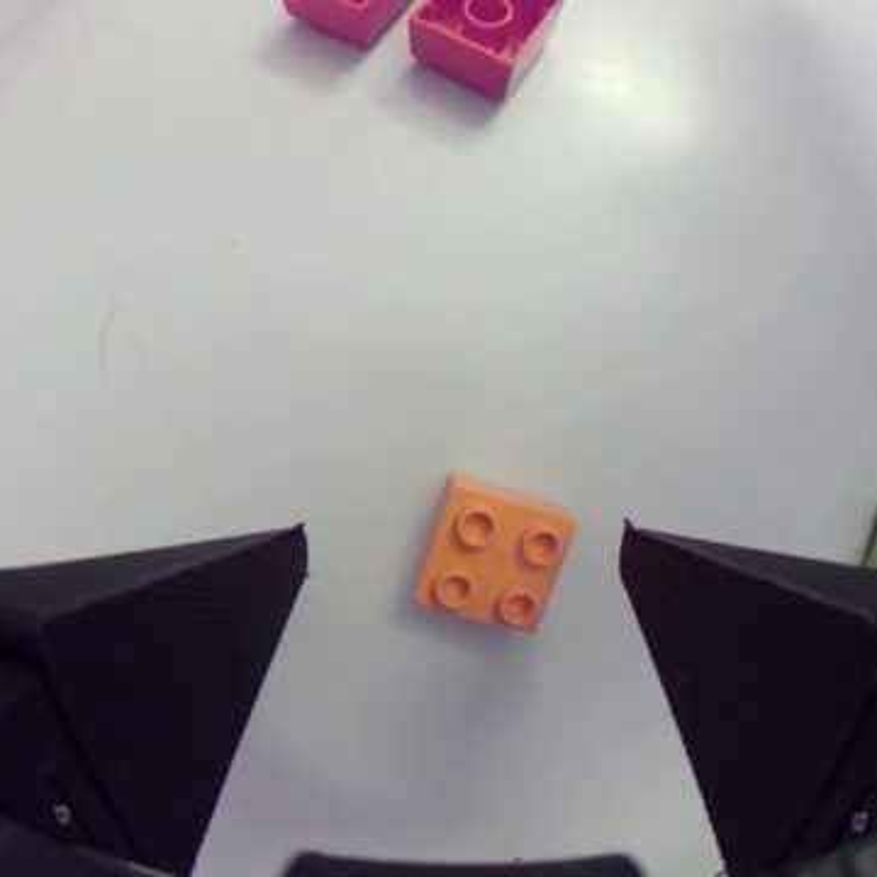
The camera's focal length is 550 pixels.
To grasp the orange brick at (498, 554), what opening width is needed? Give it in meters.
~0.032 m
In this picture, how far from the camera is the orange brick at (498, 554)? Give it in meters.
~0.127 m
